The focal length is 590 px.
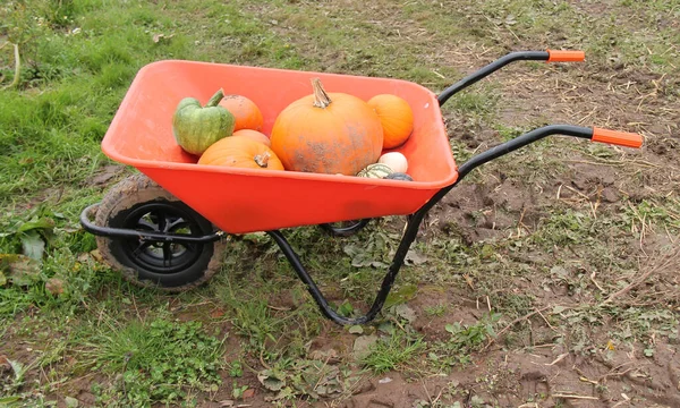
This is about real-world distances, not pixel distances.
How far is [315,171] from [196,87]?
0.80 meters

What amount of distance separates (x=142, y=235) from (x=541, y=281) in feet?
6.06

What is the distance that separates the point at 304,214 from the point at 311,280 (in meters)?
0.37

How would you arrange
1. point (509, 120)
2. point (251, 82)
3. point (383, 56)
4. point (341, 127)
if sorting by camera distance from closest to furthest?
point (341, 127), point (251, 82), point (509, 120), point (383, 56)

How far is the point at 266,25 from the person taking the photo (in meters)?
5.20

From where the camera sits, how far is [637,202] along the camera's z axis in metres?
3.30

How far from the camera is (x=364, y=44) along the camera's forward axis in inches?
192

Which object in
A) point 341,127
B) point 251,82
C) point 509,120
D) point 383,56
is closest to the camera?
point 341,127

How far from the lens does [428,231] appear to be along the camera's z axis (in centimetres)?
309

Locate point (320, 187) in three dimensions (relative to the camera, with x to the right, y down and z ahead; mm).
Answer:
(-68, -56, 2012)

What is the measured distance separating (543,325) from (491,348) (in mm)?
301

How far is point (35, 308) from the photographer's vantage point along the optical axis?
8.58 feet

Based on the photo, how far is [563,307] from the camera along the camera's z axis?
2.69 metres

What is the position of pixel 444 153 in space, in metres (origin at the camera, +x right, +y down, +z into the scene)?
(0.41, -0.20, 2.27)

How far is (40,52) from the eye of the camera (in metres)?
4.45

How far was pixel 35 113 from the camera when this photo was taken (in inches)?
146

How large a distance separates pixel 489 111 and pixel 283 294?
2123 mm

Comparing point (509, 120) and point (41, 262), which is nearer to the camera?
point (41, 262)

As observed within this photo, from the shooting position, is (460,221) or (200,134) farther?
(460,221)

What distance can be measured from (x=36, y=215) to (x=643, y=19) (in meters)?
5.04

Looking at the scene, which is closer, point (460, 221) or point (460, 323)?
point (460, 323)

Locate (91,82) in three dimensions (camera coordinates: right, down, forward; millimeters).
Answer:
(-1778, -871, 4184)

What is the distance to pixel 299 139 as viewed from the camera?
2.26 meters
